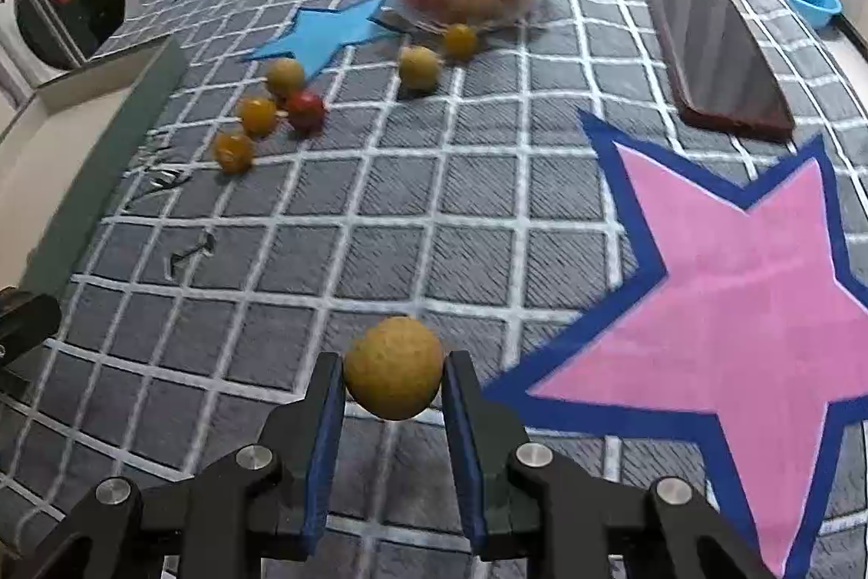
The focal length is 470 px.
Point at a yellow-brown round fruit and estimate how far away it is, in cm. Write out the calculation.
Pixel: (391, 370)
Edges: (364, 407), (428, 329)
Size in the image = sqrt((428 - 364)^2 + (407 - 329)^2) = 101 px
Physical size: about 2.5 cm
Depth = focal length * physical size / size in the image = 470 * 2.5 / 101 = 11.6 cm
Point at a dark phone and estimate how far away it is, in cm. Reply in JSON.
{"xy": [724, 86], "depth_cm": 20.7}
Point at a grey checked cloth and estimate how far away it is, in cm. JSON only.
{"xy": [460, 207], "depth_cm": 20.6}
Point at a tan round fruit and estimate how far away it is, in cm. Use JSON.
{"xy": [417, 62], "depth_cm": 24.5}
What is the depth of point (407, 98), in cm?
25.9
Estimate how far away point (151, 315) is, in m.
0.211
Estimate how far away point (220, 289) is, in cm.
21.0
